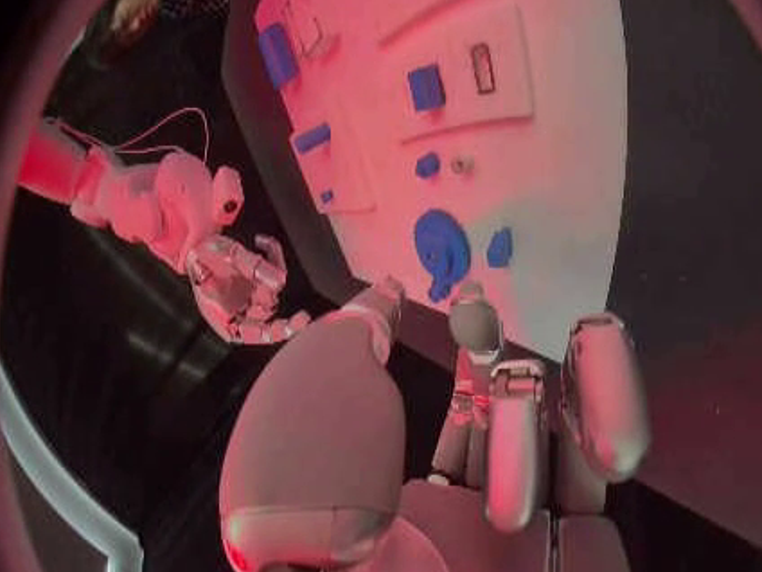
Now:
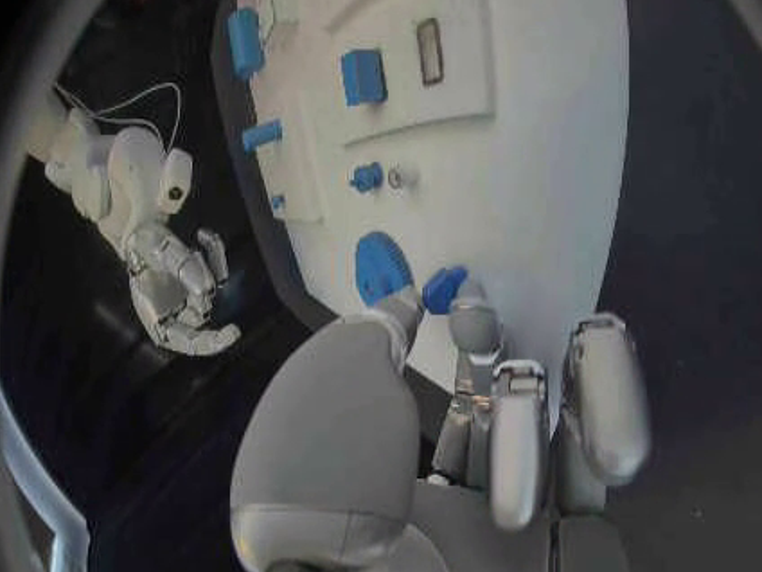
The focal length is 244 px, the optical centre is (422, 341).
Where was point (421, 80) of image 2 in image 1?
[476, 89]
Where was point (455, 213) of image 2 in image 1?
[507, 189]
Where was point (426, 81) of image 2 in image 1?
[481, 91]
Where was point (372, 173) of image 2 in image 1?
[432, 162]
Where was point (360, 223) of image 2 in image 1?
[418, 205]
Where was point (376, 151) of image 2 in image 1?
[434, 145]
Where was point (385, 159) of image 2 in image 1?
[444, 150]
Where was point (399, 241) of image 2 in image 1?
[458, 216]
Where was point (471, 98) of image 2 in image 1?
[518, 103]
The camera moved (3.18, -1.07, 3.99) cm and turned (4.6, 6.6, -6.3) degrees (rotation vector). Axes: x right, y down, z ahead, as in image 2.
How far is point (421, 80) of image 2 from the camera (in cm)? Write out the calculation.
Same point in image 1: (476, 89)
Lens distortion: too large to triangulate
Estimated depth ≈ 8.9 cm
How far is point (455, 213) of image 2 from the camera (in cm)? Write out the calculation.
Same point in image 1: (507, 189)
Lens distortion: too large to triangulate
Estimated depth ≈ 12.5 cm
